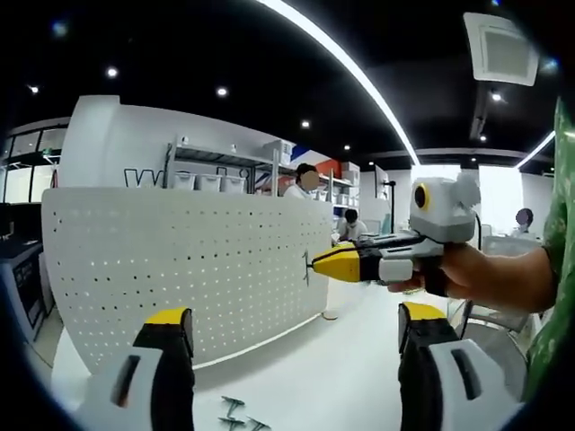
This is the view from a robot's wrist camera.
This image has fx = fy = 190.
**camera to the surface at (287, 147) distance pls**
304.8 centimetres

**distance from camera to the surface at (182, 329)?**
7.2 centimetres

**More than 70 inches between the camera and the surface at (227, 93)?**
yes

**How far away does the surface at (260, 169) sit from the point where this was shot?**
323.5 centimetres

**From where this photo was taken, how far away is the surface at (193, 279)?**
29.5 centimetres

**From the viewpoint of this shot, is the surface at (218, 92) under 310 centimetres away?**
yes

